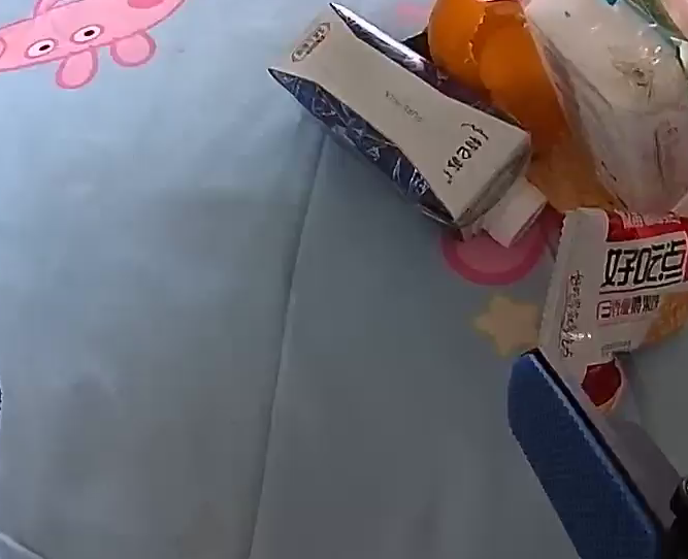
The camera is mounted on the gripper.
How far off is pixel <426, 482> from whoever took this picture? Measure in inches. 8.7
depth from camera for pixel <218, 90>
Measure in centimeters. 33.8
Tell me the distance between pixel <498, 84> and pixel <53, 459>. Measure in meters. 0.234
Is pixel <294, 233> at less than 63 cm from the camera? Yes.
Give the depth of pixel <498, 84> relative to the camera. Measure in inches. 9.9
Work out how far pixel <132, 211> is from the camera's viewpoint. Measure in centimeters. 29.0
